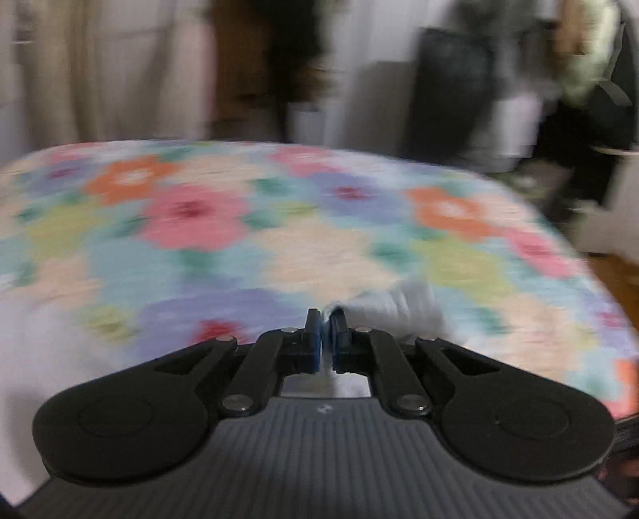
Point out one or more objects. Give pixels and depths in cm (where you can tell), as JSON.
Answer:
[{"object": "flowered quilt", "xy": [240, 240], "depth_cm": 33.8}, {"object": "grey garment", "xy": [395, 308]}]

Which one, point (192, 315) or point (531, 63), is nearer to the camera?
point (192, 315)

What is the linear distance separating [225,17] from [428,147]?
0.759 meters

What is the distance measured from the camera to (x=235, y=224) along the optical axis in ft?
1.177

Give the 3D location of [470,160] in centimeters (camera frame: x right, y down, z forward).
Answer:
(57.4, -34.3, 102.8)

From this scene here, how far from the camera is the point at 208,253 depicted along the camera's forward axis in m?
0.310

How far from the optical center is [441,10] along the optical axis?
2.859ft

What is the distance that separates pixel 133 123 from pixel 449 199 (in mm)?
1261

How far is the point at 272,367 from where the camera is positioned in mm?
77

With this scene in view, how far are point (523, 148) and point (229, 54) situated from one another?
1.123m

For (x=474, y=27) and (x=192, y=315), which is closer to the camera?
(x=192, y=315)

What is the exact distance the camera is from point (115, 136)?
1041mm

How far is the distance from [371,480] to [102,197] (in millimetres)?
498

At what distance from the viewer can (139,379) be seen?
6.4cm

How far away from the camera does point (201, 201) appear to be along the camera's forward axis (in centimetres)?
39.0

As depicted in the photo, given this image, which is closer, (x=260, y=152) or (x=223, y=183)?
(x=223, y=183)

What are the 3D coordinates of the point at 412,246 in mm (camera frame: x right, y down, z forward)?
(120, -2, 389)

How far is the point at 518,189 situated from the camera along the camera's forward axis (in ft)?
3.862
